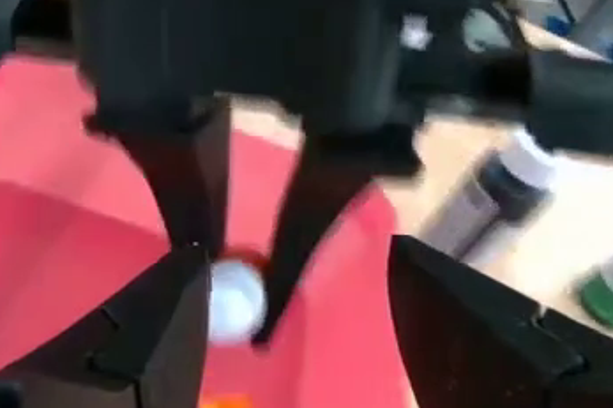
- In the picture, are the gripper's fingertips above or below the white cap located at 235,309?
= above
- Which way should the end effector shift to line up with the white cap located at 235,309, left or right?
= left
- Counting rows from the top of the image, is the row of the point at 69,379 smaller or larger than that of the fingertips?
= larger
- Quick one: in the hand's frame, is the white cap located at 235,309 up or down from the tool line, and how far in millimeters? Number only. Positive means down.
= 26
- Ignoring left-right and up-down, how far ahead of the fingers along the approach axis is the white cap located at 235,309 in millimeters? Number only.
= 19
